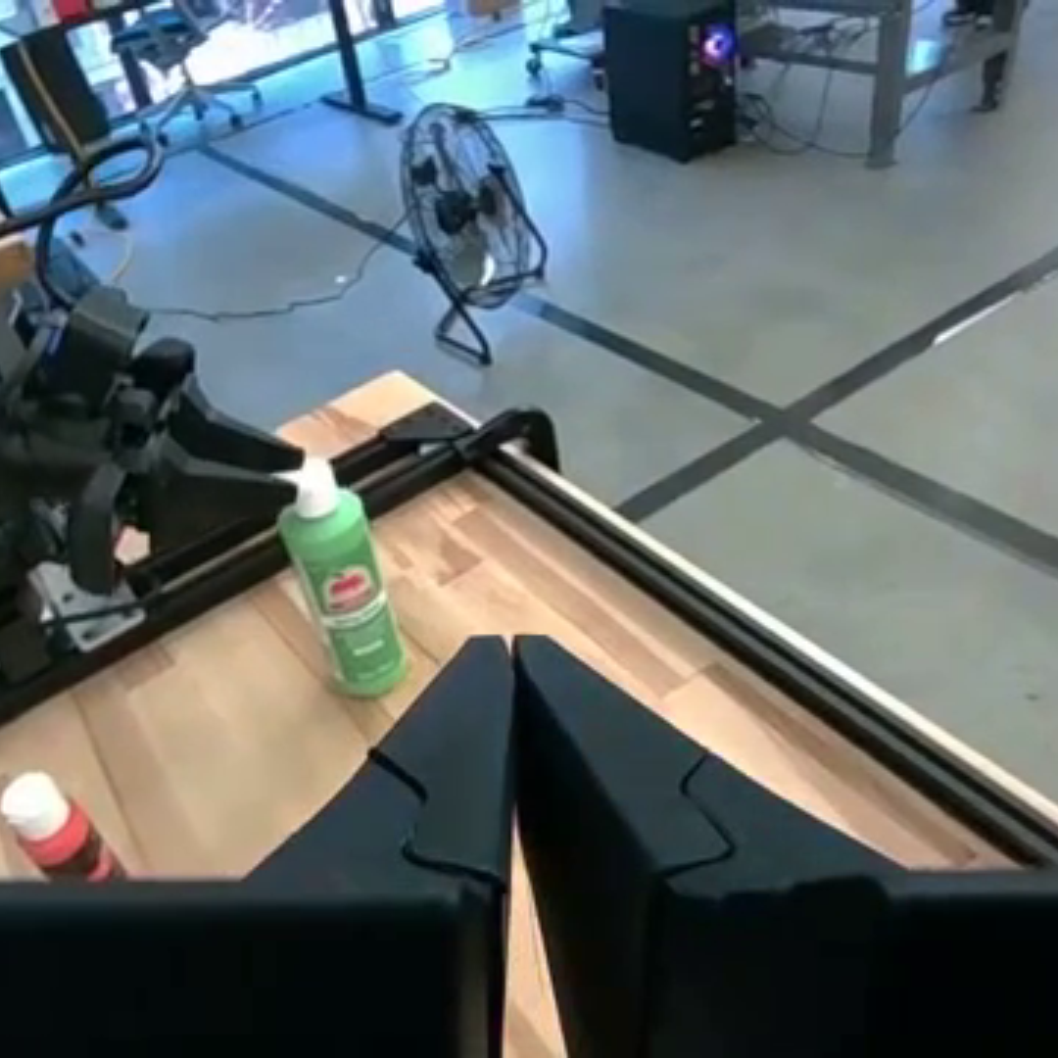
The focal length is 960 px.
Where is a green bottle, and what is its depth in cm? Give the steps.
Pixel: (318, 524)
Edges: (303, 590), (377, 563)
Size in pixels = √((377 − 303)² + (590 − 563)²) = 79 px
Real size ≈ 4.6 cm
Depth = focal length × real size / size in pixels = 960 × 4.6 / 79 = 55.9 cm
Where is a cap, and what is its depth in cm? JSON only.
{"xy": [33, 803], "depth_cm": 47.2}
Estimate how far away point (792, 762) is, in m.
0.519
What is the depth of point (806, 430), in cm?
213.7
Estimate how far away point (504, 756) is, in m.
0.076
